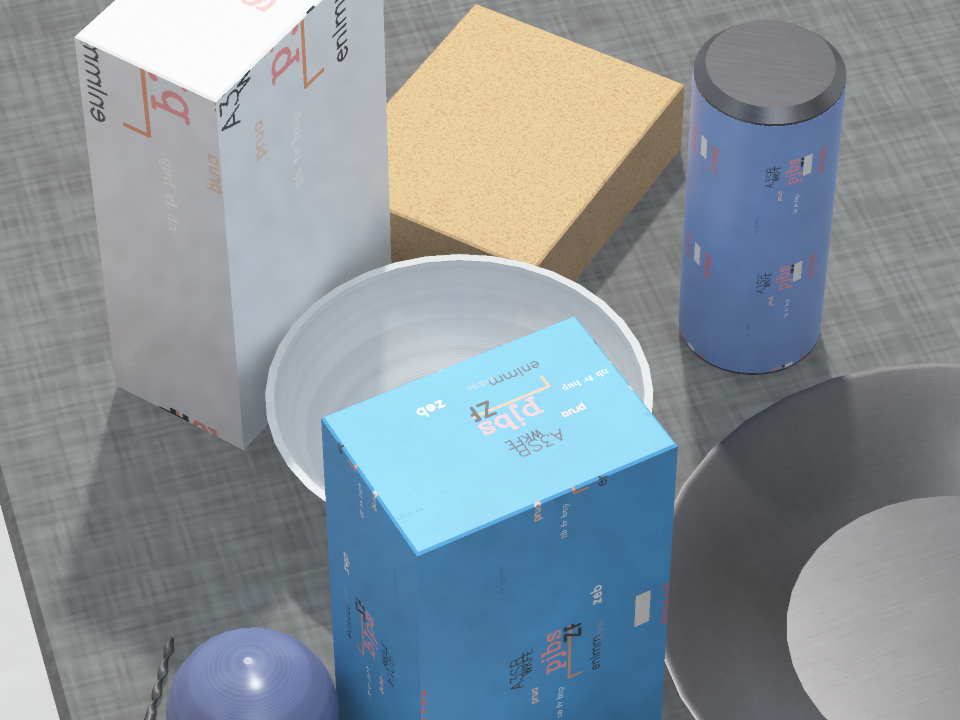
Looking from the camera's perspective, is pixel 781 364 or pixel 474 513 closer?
pixel 474 513

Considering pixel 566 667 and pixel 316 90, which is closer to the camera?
pixel 566 667

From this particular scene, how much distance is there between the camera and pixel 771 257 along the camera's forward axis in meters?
1.20

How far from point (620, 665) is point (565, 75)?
31.0 cm

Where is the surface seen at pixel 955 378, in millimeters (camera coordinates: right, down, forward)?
(171, 7, 1214)

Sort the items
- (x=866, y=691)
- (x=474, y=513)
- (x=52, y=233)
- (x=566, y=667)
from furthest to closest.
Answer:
(x=52, y=233)
(x=866, y=691)
(x=566, y=667)
(x=474, y=513)

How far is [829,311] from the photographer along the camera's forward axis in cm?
126.7

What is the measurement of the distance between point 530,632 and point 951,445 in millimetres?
235

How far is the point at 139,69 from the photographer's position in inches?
43.58

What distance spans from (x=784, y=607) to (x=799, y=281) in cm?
12.3

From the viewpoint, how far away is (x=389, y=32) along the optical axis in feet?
4.51

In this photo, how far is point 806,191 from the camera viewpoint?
3.859ft

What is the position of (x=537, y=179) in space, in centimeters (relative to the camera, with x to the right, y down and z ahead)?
(2.2, -6.8, 126.6)

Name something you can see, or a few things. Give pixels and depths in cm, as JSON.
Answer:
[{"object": "box", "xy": [230, 186], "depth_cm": 112.7}]

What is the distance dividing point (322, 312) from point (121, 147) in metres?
0.11

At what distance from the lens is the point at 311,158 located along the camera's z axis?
1.17 metres

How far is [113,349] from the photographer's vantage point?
122.7cm

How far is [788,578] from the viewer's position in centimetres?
117.3
